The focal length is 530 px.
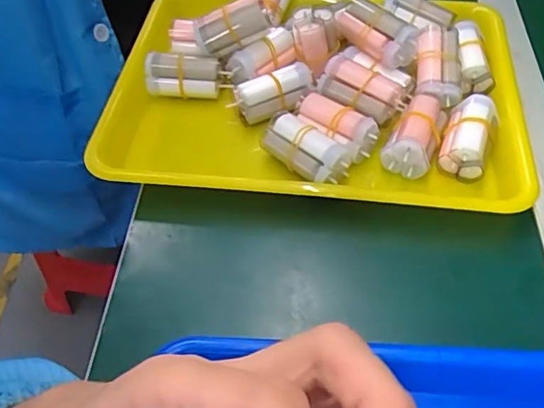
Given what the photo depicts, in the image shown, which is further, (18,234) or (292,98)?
(18,234)

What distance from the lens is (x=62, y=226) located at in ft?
2.70

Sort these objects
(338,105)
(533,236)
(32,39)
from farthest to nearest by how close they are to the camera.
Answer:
1. (32,39)
2. (338,105)
3. (533,236)

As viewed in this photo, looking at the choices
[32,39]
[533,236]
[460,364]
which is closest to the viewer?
[460,364]

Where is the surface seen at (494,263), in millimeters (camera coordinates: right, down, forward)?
(161, 43, 383)

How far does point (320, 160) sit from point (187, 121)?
0.16 metres

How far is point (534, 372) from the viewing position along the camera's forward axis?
0.29 m

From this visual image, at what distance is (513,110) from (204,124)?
0.27 meters

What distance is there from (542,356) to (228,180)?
0.23m

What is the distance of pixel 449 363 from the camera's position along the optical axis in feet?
0.98

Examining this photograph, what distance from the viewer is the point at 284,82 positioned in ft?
1.45

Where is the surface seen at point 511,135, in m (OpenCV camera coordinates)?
(0.195, -0.056, 0.429)

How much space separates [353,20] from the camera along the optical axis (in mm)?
446

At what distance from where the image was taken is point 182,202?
1.376 ft

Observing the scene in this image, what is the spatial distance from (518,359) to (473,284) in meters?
0.10

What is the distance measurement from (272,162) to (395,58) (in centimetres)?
13.2

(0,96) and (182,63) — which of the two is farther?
(0,96)

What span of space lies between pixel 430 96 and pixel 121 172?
25.0 centimetres

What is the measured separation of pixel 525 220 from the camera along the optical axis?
1.247ft

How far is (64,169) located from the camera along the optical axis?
2.355 ft

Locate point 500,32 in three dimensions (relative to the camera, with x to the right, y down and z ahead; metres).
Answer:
(0.208, -0.156, 0.480)

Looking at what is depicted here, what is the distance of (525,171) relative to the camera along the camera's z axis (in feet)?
1.26

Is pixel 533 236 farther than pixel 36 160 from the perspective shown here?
No
